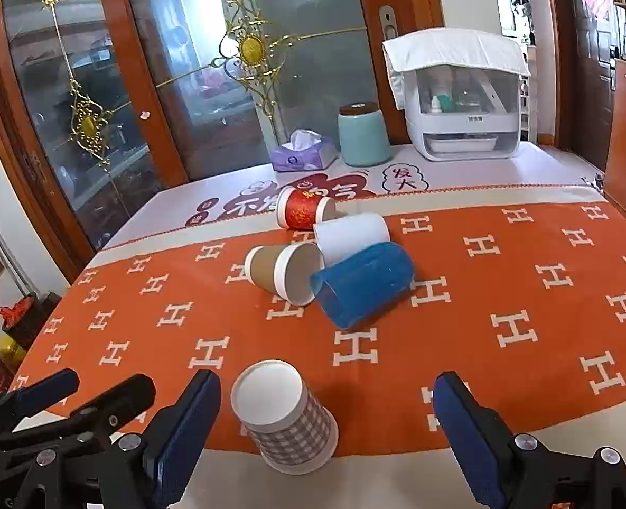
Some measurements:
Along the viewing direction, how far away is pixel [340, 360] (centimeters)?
Pixel [340, 360] sits about 31.7 cm away.
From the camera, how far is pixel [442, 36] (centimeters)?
Pixel [442, 36] sits about 52.4 cm away.
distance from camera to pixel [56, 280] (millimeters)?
Somewhere near 1253 mm.
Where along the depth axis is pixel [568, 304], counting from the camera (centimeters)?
Close to 29.3 cm.
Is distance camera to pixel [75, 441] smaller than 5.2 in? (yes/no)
Yes.
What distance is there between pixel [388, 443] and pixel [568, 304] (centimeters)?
The distance is about 26.9 cm.
